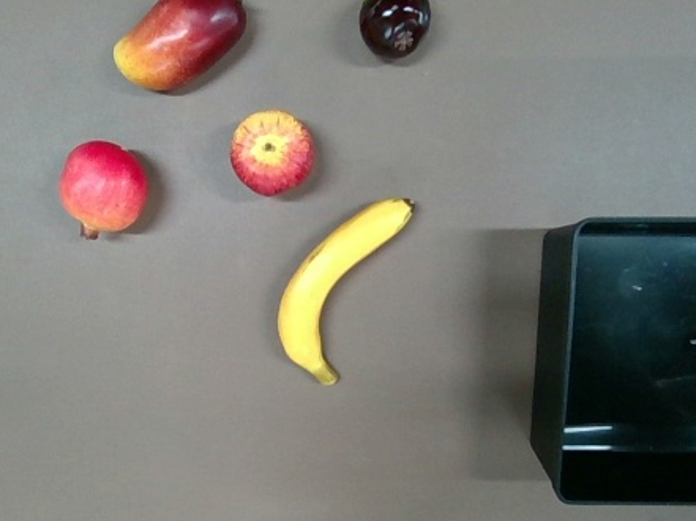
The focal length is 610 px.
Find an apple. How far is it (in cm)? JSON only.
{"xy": [272, 142], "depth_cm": 51.6}
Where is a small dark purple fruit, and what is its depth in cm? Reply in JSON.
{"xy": [395, 14], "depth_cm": 50.6}
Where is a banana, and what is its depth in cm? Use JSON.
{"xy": [381, 220], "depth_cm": 55.2}
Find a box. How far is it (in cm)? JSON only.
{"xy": [676, 367], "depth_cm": 59.8}
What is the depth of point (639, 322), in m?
0.592
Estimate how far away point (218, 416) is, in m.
0.628
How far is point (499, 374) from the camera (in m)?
0.608
